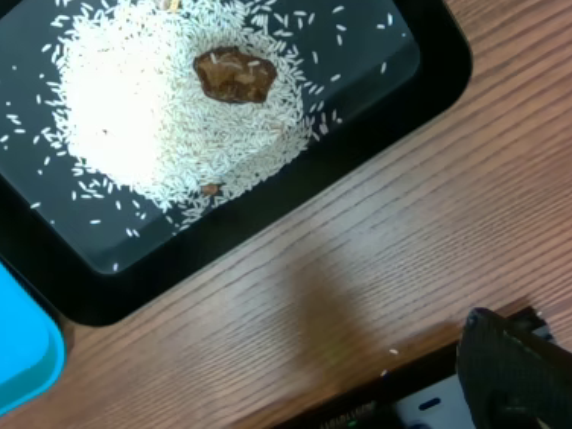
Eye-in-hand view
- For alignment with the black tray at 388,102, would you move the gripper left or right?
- right
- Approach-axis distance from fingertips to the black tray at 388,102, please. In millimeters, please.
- around 206 millimetres
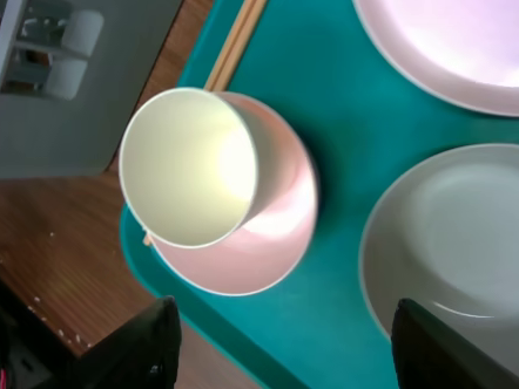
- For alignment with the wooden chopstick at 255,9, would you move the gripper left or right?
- left
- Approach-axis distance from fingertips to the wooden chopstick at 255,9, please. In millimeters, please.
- around 199 millimetres
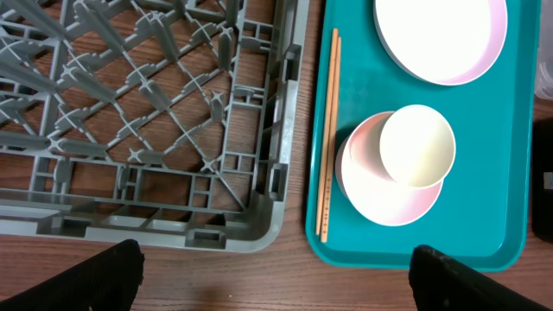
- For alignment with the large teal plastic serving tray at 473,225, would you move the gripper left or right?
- right
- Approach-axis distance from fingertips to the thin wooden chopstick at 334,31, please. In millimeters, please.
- around 286 millimetres
